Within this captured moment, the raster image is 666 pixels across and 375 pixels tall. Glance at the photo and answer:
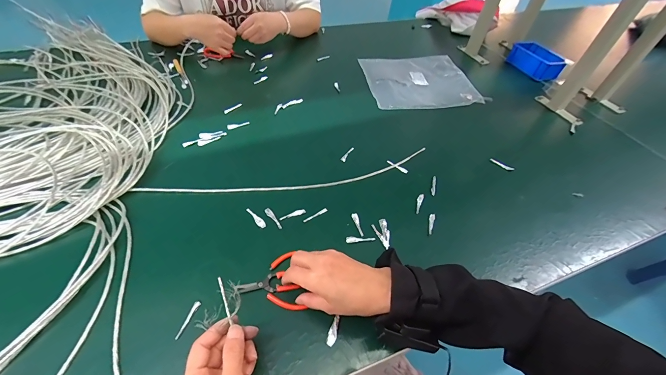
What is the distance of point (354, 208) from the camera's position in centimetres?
50.2

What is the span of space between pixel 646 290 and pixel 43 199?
200.1cm

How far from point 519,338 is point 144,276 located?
469 mm

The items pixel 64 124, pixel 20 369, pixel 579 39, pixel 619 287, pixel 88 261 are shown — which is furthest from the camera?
pixel 619 287

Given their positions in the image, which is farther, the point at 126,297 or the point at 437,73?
the point at 437,73

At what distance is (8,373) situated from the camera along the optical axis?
1.031ft

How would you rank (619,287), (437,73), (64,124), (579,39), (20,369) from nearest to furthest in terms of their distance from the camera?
(20,369), (64,124), (437,73), (579,39), (619,287)

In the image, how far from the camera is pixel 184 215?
0.471 meters

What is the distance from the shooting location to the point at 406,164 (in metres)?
0.583

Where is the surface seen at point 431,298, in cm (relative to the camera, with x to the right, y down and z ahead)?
(11.0, 12.3, 32.6)

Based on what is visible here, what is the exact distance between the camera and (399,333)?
341 millimetres

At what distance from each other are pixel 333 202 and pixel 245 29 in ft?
1.891

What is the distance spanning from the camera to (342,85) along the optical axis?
0.768 metres

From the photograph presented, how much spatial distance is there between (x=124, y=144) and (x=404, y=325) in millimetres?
551

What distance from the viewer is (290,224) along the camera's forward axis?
0.473 meters

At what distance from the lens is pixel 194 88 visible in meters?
0.725

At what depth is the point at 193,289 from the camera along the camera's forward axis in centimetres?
39.4

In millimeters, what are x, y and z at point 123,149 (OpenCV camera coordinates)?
(-367, -66, 514)

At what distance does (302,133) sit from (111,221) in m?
0.364

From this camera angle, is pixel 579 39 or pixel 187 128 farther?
pixel 579 39

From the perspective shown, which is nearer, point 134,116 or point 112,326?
point 112,326

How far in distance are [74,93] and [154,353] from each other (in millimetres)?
610

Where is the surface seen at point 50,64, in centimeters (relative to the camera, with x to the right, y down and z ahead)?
(-69.8, -30.4, 72.5)
